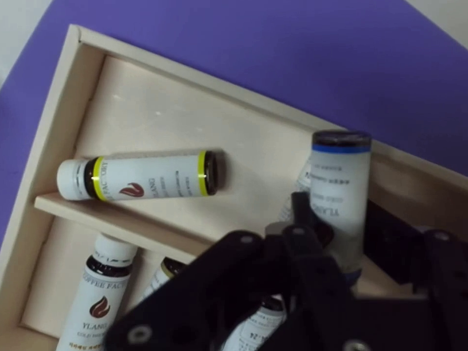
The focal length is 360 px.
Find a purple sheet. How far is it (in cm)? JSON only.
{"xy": [351, 59], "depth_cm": 19.4}
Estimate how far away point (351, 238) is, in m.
0.143
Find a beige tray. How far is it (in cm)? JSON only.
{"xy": [132, 103], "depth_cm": 19.7}
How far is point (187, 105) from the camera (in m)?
0.196
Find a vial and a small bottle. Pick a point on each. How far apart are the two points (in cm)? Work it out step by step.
Vial: pixel (340, 146), depth ≈ 13.6 cm
Small bottle: pixel (102, 288), depth ≈ 19.2 cm
Difference in the image plane ≈ 13.6 cm
Depth difference = 19.2 − 13.6 = 5.6 cm
Distance = √(difference in the image plane² + depth difference²) = √(13.6² + 5.6²) = 14.7 cm
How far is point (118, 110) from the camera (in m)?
0.198
